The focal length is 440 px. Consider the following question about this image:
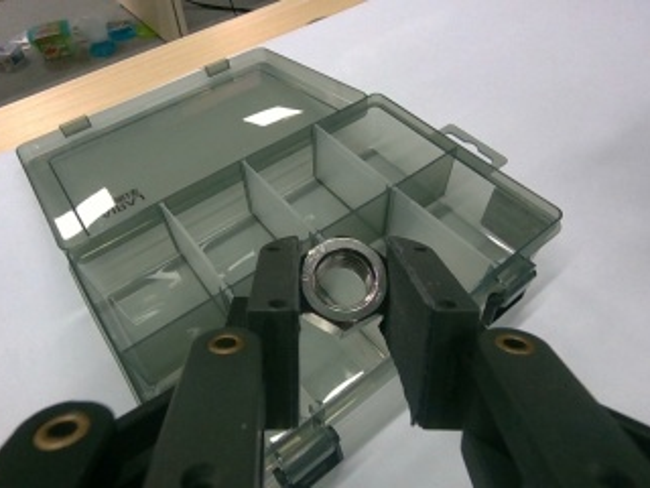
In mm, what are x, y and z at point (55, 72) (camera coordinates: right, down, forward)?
(-985, -628, 1560)

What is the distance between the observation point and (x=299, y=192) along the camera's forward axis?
0.273 meters

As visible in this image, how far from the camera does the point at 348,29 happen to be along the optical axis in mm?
402

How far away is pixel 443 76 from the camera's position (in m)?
0.352

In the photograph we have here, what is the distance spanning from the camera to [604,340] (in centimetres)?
21.5

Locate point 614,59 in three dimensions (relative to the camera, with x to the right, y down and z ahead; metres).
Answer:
(0.235, -0.150, 0.366)

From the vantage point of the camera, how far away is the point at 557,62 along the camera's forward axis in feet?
1.195

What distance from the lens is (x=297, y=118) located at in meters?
0.308

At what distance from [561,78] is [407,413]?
0.296m

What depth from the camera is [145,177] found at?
277mm

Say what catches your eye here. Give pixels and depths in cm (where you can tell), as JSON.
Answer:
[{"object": "shiny metal ring nut", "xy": [344, 279]}, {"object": "box", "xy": [181, 169], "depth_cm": 28.3}]

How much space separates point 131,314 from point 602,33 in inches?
17.35

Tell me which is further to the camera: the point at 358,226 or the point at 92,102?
the point at 92,102

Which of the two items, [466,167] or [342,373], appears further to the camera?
[466,167]

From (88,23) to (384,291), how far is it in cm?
214.0

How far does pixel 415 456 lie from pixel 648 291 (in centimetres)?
15.1

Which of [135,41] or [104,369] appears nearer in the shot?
[104,369]

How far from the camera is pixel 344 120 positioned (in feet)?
0.863
